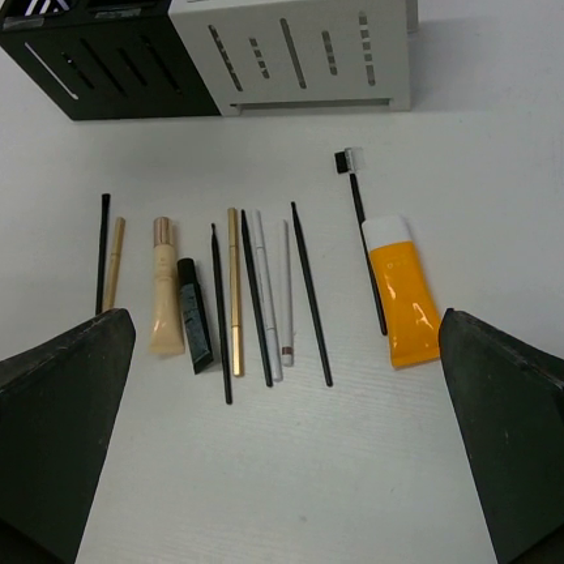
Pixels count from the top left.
Which gripper side, right or left, should face the cream tube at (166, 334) for a sideways push, as the camera sees it?
[a] left
[b] right
Answer:
a
In a selfie-style mirrored version of this photo, is the cream tube on the right side?
[a] no
[b] yes
Answer:
b
